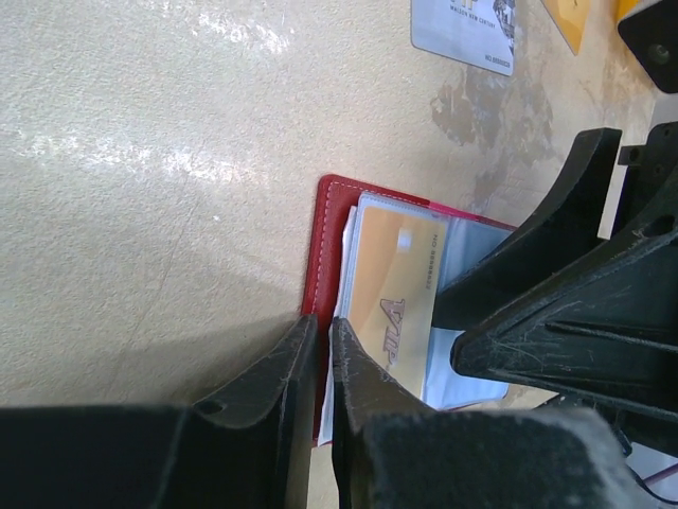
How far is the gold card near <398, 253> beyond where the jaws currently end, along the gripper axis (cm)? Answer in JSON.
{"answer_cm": 3.5}
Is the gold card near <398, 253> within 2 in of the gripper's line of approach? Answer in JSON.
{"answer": true}
